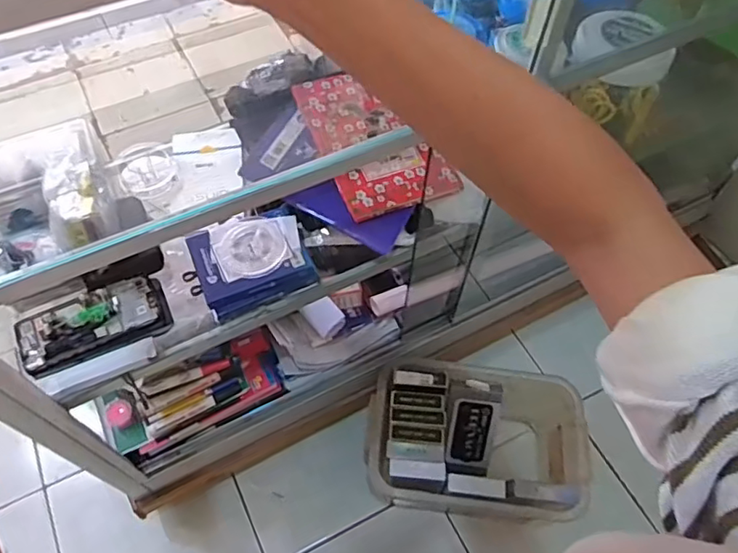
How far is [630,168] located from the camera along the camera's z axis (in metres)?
0.294

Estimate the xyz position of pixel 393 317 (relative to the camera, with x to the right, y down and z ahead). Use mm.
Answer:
(39, 66, 925)

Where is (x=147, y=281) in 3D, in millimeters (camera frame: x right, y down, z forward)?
(-266, 7, 682)

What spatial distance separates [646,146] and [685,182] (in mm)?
108

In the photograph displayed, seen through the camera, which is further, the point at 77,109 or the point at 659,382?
the point at 77,109

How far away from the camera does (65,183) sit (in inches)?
24.77

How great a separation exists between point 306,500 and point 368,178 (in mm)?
576

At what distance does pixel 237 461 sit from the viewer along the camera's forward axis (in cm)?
93.3

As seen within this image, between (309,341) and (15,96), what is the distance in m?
1.184

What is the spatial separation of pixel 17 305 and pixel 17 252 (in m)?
0.069

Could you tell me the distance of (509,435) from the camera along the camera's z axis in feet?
3.188

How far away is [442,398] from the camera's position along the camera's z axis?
88.2cm

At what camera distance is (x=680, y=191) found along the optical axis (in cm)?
114.0

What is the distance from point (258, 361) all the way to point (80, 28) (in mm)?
1379

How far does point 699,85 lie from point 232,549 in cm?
111.8

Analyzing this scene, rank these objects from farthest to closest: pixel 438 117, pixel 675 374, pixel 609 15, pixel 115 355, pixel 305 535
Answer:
pixel 305 535
pixel 609 15
pixel 115 355
pixel 438 117
pixel 675 374

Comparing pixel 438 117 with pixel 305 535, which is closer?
pixel 438 117

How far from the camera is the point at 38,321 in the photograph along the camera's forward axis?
2.099 feet

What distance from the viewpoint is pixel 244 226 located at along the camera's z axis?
713 mm

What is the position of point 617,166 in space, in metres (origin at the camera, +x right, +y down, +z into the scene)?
(0.123, -0.055, 0.287)

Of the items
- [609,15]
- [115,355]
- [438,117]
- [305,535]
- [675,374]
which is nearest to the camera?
[675,374]

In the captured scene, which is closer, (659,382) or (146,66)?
(659,382)

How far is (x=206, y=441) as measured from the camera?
33.99 inches
